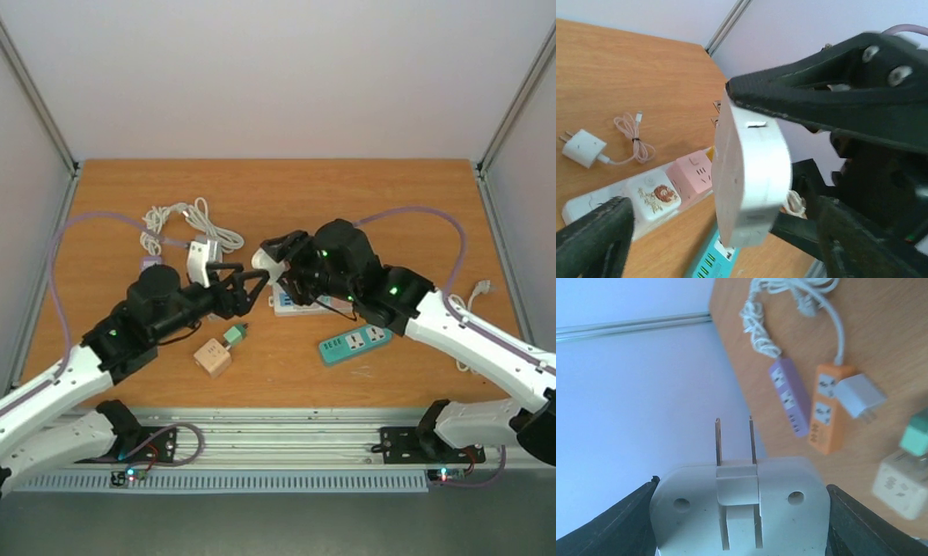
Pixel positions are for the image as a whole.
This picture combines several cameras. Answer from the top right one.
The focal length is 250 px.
How far left/right must the TCP travel to sit in line with the plug at (750, 177)?
Answer: 0.9cm right
Looking down the gripper's axis, how far ahead of the tips is the white power strip at (582, 205)?
Answer: 15.1cm
Which direction and how far sideways to align the fingertips with the white power strip at (582, 205)?
Answer: 17.3cm left
camera image wise should i go up or down to be aiming at the plug at (750, 177)
Answer: up
